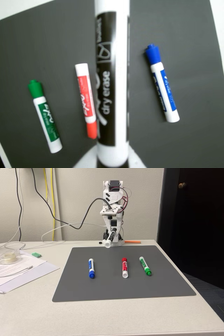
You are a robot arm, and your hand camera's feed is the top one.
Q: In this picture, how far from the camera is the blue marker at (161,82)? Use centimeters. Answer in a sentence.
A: The estimated depth of the blue marker at (161,82) from the camera is 17.7 cm.
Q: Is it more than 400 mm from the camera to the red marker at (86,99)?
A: No
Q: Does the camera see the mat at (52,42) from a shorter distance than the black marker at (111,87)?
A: No
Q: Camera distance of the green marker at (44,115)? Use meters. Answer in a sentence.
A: Seen from the camera, the green marker at (44,115) lies at a depth of 0.195 m.
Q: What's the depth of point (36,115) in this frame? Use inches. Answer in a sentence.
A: The distance from the camera to point (36,115) is 8.3 in.
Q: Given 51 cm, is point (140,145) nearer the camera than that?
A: Yes
